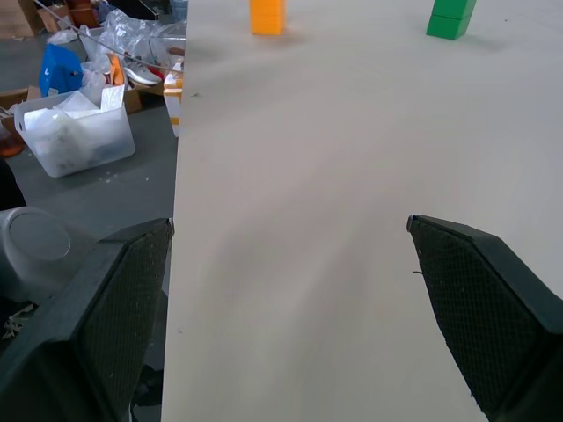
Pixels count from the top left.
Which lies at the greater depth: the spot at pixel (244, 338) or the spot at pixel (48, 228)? spot at pixel (48, 228)
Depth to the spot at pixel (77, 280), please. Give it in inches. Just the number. 2.5
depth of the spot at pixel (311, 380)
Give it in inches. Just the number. 4.3
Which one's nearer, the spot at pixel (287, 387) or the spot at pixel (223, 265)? spot at pixel (287, 387)
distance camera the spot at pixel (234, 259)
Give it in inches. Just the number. 5.7
